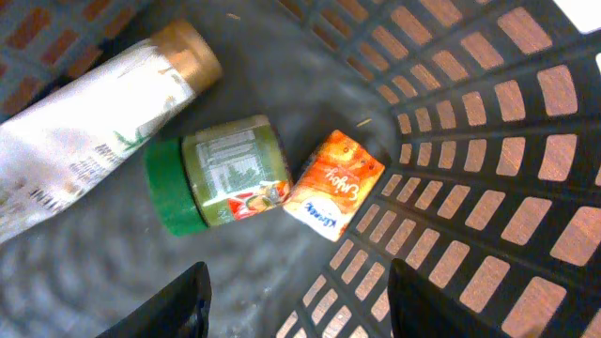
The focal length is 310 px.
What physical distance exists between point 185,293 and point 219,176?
0.377ft

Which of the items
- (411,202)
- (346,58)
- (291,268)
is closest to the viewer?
(411,202)

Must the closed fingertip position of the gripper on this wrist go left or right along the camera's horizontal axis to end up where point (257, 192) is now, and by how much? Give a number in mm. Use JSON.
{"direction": "left", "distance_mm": 27}

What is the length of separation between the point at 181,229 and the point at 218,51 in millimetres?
144

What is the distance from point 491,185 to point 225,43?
0.703ft

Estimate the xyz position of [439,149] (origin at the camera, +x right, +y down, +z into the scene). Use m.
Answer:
(0.098, -0.014, 0.216)

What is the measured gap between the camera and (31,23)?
15.7cm

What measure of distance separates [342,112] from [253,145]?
107 millimetres

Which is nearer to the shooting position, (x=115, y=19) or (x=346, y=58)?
(x=115, y=19)

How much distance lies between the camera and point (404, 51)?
19.3 cm

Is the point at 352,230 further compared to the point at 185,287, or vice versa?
the point at 352,230

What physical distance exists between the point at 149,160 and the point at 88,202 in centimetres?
9.1

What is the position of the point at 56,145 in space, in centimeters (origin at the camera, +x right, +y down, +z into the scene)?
(-15.3, -1.5, 18.8)

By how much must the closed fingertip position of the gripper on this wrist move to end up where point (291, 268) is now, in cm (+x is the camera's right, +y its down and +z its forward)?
(-0.8, 5.3, 17.0)

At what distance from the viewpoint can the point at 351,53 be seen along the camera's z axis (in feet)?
0.76

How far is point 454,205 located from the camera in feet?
0.60

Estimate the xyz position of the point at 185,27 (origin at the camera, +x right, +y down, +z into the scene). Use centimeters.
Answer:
(-7.5, -9.2, 19.6)

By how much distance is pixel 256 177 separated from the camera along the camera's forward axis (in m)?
0.19

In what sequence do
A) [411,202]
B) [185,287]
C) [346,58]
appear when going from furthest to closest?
[346,58], [411,202], [185,287]

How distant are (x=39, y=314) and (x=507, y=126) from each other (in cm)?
34.7

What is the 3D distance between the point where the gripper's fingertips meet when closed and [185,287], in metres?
0.03

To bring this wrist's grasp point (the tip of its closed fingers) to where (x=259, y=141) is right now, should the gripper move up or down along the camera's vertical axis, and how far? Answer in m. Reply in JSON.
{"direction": "up", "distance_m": 0.051}

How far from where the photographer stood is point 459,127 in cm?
19.8

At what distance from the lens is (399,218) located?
21.7 centimetres

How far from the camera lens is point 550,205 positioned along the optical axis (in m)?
0.14

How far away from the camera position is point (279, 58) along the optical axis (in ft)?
0.83

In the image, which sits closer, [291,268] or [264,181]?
[264,181]
